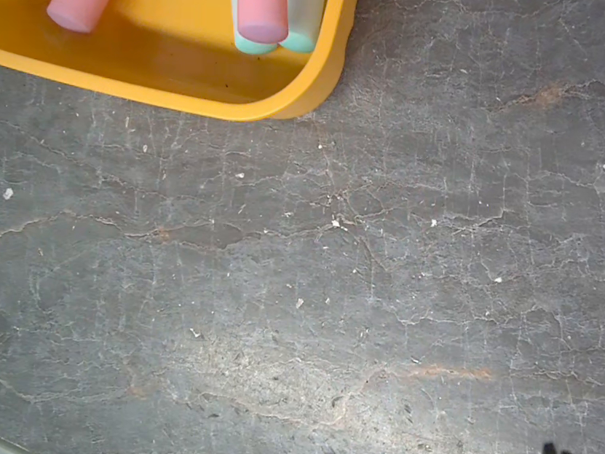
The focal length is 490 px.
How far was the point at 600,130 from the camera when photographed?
26.6cm

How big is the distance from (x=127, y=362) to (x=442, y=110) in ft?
0.876

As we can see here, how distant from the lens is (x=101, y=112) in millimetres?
387

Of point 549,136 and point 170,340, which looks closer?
point 549,136

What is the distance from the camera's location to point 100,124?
0.388 m

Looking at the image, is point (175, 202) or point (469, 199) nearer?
point (469, 199)

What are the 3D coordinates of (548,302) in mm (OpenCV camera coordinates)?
(152, 44, 277)

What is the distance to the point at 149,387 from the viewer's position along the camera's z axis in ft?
1.221

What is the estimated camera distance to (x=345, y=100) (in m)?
0.325

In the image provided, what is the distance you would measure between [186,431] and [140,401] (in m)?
0.038

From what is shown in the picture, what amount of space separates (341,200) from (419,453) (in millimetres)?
160

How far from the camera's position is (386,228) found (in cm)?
31.4

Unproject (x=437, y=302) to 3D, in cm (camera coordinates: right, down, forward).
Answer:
(8.6, 4.5, 30.2)

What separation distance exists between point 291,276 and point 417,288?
8.4 centimetres

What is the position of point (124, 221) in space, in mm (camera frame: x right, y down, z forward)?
(-115, -4, 380)

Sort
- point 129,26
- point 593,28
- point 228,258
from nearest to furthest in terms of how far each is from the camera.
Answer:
point 593,28 < point 228,258 < point 129,26

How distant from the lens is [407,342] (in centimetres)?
30.9

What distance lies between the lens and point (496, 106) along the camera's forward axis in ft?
0.950

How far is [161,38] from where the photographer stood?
36.8cm

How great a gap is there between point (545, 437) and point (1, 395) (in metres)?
0.377

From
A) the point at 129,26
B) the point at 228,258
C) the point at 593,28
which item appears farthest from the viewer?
the point at 129,26

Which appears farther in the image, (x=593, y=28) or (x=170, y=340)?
(x=170, y=340)

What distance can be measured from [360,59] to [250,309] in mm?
170
